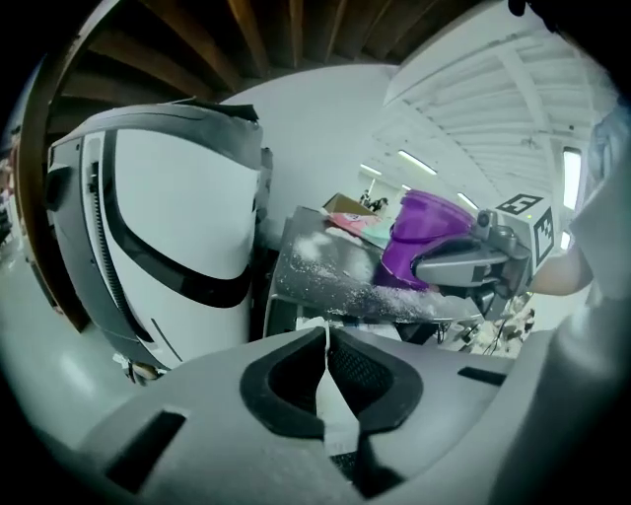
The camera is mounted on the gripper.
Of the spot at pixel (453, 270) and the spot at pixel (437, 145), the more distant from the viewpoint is the spot at pixel (437, 145).
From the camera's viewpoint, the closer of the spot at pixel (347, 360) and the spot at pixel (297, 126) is the spot at pixel (347, 360).
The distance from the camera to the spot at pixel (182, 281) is 258 mm.
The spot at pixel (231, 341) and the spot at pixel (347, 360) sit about 489 mm from each other.
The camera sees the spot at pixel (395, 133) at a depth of 2412 mm.
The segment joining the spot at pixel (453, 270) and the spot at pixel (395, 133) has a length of 3677 mm.
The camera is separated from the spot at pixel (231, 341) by 392 mm.
